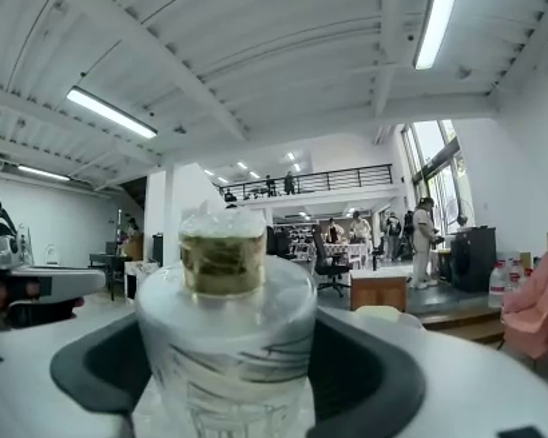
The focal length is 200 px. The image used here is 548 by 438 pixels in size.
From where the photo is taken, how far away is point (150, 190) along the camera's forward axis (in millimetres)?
3699

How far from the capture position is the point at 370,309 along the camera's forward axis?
206.1 centimetres

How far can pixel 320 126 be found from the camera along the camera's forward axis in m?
2.754

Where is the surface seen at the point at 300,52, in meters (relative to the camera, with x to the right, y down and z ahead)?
(0.322, -1.573, 1.616)

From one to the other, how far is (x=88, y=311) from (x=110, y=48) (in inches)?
142.80

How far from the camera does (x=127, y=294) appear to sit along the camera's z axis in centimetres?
288.7

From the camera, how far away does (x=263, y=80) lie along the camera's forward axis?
77.98 inches

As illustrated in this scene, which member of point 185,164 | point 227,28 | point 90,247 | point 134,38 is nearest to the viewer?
point 134,38

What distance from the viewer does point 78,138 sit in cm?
225.6

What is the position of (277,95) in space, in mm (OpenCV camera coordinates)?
(92, -1512, 2259)

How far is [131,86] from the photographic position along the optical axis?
1613mm

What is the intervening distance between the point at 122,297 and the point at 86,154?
304.8cm

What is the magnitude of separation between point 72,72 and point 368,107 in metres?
3.642

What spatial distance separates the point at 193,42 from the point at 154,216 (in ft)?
11.297

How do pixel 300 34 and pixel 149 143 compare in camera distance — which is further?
pixel 149 143

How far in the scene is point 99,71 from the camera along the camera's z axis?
4.144ft

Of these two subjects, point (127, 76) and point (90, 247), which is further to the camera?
point (90, 247)
